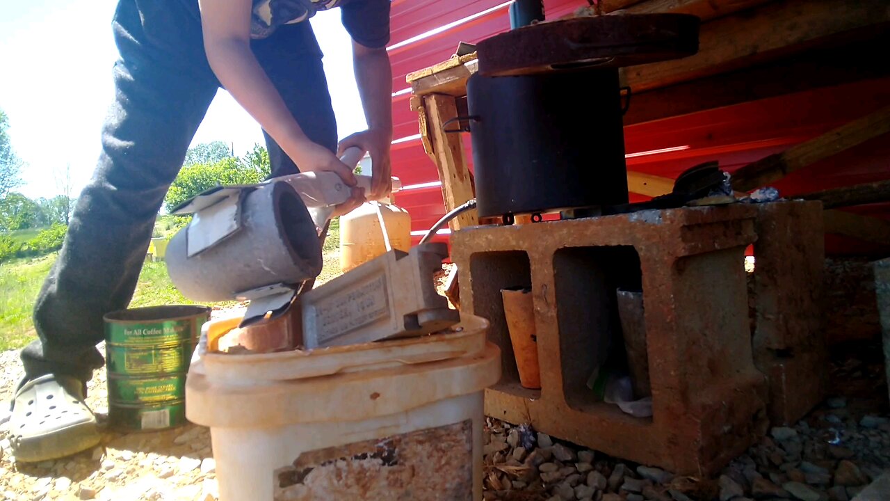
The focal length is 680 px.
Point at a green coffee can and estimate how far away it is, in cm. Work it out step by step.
Location: (150, 364)
Opposite edges: (133, 430), (165, 306)
Apparent size = sqrt((165 - 133)^2 + (430 - 306)^2) = 128 px
True size ≈ 16.7 cm
Depth = focal length * true size / apparent size = 680 * 16.7 / 128 = 88.7 cm
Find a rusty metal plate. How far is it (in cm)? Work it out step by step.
Location: (589, 43)
Opposite edges: (479, 56), (698, 32)
Apparent size = sqrt((698 - 479)^2 + (56 - 32)^2) = 220 px
True size ≈ 23.8 cm
Depth = focal length * true size / apparent size = 680 * 23.8 / 220 = 73.6 cm
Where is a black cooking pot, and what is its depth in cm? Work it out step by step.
Location: (547, 142)
Opposite edges: (473, 147), (622, 136)
Apparent size = sqrt((622 - 473)^2 + (147 - 136)^2) = 149 px
True size ≈ 18.5 cm
Depth = focal length * true size / apparent size = 680 * 18.5 / 149 = 84.4 cm
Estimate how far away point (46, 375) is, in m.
0.939
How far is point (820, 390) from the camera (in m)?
0.808
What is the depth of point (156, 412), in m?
0.896
